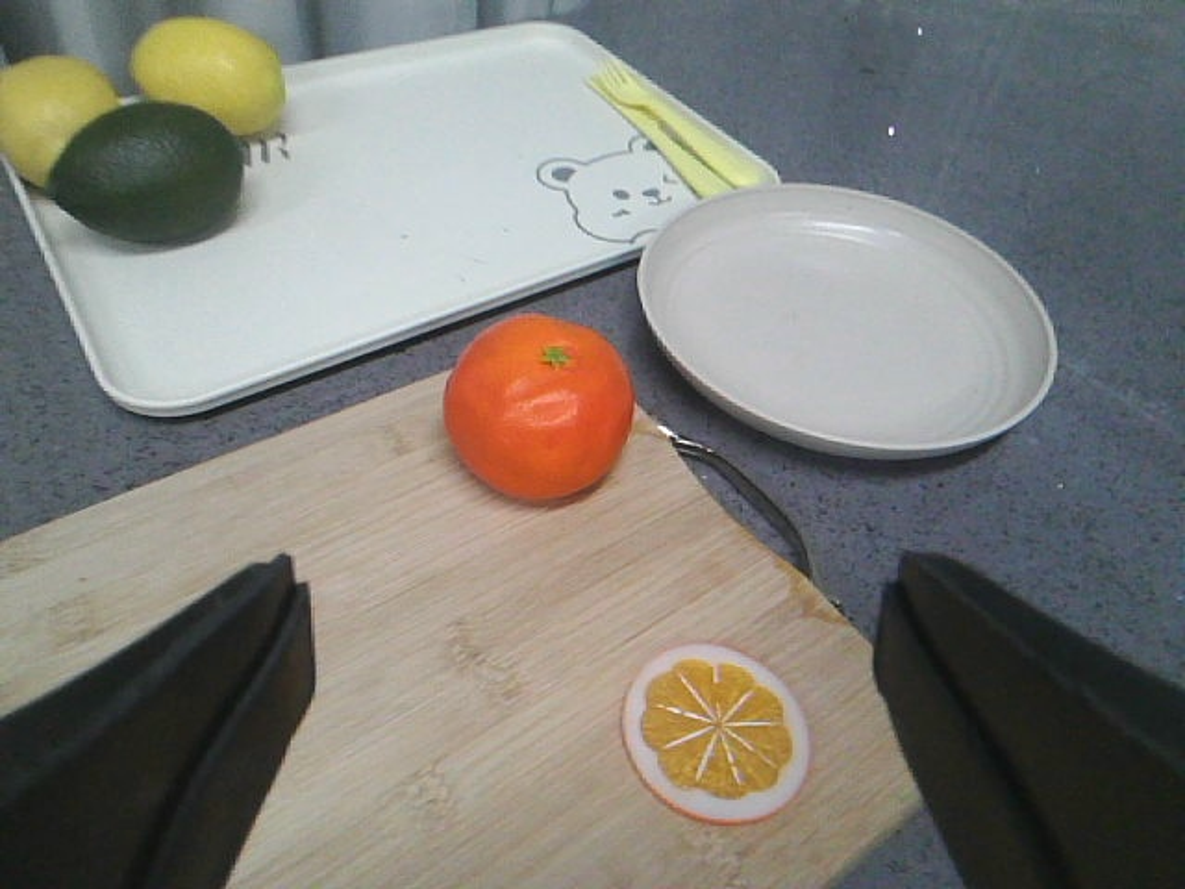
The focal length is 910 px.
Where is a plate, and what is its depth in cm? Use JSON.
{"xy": [837, 315], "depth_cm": 46.6}
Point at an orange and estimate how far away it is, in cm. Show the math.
Pixel: (541, 389)
Opposite edges: (497, 490), (580, 324)
Size in pixels = sqrt((580 - 497)^2 + (490 - 324)^2) = 186 px
Physical size: about 7.0 cm
Distance from the camera = focal length * physical size / size in pixels = 910 * 7.0 / 186 = 34.2 cm
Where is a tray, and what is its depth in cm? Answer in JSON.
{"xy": [434, 186], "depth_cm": 51.9}
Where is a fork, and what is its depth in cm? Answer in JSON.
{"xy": [615, 82], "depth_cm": 61.0}
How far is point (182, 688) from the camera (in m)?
0.079
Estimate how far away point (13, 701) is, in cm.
27.7
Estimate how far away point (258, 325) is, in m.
0.424
